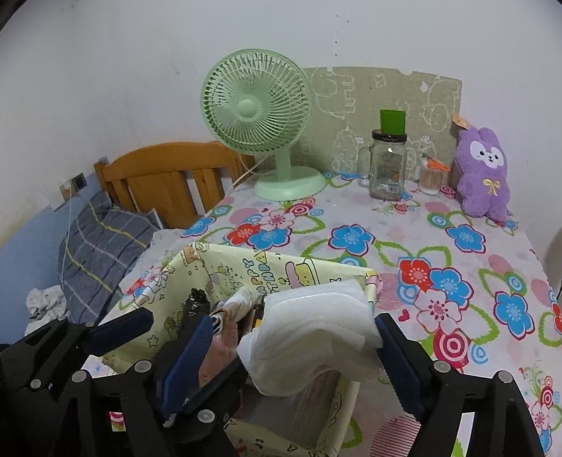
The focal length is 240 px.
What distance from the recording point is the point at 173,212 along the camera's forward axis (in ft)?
3.128

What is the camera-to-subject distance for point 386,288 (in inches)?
11.39

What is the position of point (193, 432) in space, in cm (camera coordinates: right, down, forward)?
(-3.2, 6.9, 5.8)

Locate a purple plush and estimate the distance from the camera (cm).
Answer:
(483,167), 36.6 cm

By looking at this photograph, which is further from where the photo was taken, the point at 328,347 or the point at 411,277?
the point at 411,277

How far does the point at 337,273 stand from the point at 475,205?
406 mm

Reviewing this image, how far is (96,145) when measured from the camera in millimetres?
970

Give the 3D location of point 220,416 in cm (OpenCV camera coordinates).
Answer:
(-2.4, 7.1, 7.1)

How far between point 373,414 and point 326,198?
0.423 m

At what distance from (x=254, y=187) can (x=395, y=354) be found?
57.4cm

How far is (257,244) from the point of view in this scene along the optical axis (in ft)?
1.345

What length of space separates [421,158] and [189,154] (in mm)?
699

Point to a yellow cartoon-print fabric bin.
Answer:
(278, 266)

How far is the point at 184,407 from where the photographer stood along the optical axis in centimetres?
6.9

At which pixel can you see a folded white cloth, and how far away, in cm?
[317, 329], 9.8 cm

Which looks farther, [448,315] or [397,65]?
[397,65]

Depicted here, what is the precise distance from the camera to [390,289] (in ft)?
0.941

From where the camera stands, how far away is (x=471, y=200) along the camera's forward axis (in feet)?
1.282

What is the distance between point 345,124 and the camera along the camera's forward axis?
56.6 centimetres

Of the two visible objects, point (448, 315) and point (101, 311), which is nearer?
point (448, 315)
